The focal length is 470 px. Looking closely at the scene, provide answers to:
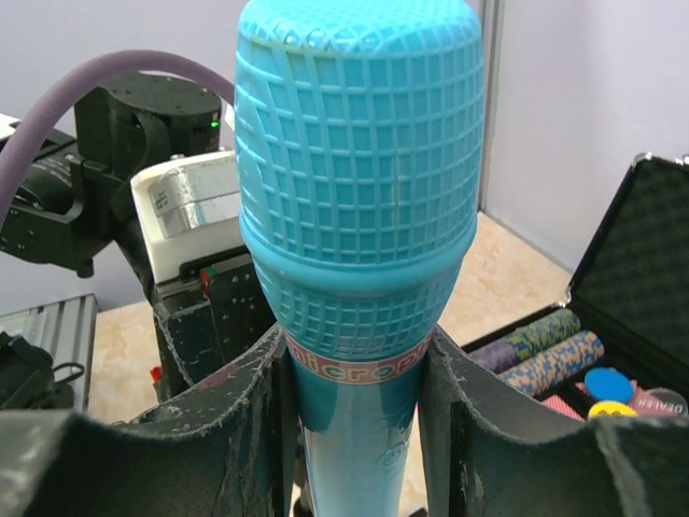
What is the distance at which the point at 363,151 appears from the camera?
65 mm

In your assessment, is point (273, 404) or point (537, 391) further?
point (537, 391)

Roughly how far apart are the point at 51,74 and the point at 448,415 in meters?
0.698

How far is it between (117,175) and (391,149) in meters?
0.235

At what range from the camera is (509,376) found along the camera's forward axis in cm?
49.7

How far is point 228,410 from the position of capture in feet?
0.253

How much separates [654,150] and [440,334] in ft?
1.999

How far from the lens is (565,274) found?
72.4 centimetres

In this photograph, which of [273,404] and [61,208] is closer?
[273,404]

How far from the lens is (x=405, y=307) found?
0.277ft

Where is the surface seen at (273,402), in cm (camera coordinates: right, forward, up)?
(-1.4, 9.7, -3.0)

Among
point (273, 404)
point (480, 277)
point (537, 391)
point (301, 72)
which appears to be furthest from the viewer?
point (480, 277)

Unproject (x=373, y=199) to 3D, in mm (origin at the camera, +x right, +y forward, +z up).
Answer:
(4, 69, 9)

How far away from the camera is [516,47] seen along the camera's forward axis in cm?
75.8

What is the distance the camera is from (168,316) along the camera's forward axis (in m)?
0.194

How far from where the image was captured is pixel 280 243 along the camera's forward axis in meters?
0.078

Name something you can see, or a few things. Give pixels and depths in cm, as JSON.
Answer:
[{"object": "light blue microphone", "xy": [359, 215], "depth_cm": 7.1}]

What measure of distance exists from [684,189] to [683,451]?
1.972 feet
